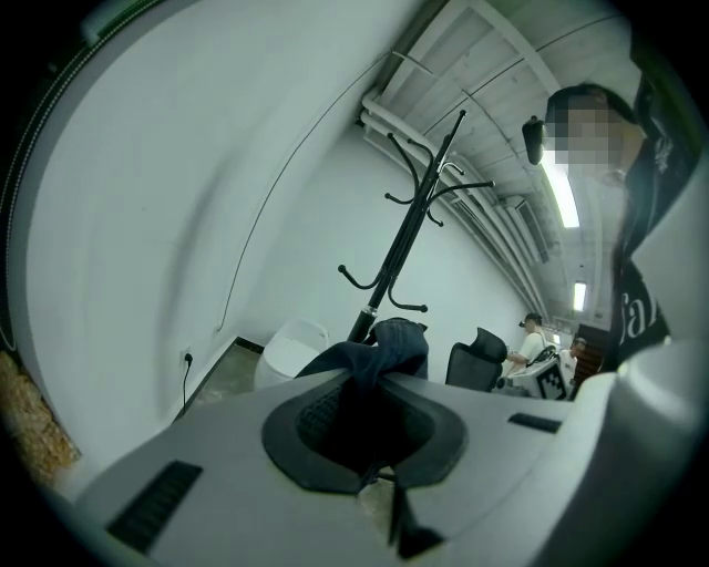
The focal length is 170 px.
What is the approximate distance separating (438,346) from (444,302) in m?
0.629

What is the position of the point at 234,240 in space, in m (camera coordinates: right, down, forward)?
(-0.575, -0.204, 0.668)

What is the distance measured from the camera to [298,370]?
955 millimetres

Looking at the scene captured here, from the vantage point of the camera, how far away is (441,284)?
2.016 meters

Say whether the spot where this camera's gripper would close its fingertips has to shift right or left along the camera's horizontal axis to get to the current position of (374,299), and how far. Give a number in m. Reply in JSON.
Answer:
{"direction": "right", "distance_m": 0.045}

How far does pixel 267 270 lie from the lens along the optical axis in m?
1.439

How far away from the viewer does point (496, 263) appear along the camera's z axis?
7.574 ft

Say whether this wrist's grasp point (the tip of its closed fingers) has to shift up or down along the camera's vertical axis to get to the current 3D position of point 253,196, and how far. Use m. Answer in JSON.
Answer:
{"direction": "up", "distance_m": 0.448}

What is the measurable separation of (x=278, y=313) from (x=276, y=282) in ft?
1.000

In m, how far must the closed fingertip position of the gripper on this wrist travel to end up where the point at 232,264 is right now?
0.942

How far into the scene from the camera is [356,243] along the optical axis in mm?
1636

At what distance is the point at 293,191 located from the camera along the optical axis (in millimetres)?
1143

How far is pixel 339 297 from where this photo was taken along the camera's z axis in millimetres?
1663

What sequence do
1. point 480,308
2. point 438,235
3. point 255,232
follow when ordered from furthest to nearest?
1. point 480,308
2. point 438,235
3. point 255,232

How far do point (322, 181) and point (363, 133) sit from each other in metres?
0.802

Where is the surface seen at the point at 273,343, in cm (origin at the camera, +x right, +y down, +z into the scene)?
(-59.2, 42.1, 107.1)

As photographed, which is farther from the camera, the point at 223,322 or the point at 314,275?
the point at 314,275

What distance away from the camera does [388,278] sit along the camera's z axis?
1.570ft

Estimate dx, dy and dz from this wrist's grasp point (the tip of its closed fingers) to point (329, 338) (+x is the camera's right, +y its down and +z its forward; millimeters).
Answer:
(-296, 517, 1588)

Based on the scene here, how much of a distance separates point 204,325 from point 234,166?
30.16 inches

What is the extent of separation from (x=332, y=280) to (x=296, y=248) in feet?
1.522

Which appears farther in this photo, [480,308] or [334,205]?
[480,308]

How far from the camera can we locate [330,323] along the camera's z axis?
167.8cm

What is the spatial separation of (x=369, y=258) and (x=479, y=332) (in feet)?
3.857

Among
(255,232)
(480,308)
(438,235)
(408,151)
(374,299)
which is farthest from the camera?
(480,308)

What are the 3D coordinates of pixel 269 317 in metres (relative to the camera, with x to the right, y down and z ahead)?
(-0.848, 0.322, 1.502)

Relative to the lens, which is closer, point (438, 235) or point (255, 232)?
point (255, 232)
